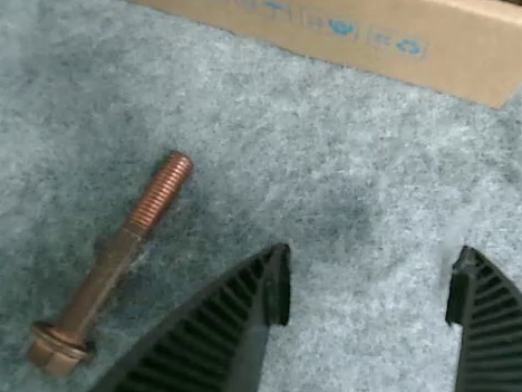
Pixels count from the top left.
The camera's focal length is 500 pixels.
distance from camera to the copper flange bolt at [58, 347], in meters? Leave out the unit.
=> 0.144
